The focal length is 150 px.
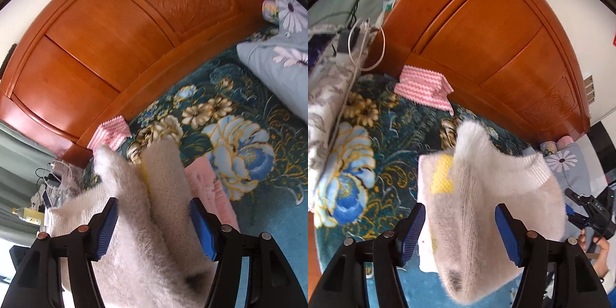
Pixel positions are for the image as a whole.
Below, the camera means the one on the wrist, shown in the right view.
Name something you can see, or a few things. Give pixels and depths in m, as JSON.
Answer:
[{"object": "wooden headboard", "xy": [503, 59], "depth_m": 0.422}, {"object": "teal floral bedspread", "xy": [380, 147], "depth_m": 0.279}]

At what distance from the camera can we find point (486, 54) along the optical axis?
1.317 feet

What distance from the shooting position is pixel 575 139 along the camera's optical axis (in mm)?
1119

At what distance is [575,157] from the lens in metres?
0.836

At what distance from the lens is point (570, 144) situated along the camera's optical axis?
900 millimetres

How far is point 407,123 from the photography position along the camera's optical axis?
0.360 meters

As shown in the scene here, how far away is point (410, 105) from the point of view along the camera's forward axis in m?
0.394

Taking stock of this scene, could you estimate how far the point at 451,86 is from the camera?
511 millimetres

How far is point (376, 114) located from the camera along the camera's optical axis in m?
0.301

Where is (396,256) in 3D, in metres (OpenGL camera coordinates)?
(-0.034, -0.052, -0.055)

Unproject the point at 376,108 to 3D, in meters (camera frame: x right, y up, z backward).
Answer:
(-0.212, 0.119, -0.308)

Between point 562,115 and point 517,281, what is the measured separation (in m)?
0.940

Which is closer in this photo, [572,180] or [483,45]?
[483,45]

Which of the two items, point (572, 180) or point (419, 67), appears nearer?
point (419, 67)

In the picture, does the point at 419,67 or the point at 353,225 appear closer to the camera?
the point at 353,225

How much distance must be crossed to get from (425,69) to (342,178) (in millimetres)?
407

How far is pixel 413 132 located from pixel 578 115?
1139mm

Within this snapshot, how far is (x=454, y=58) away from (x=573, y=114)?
0.907 meters
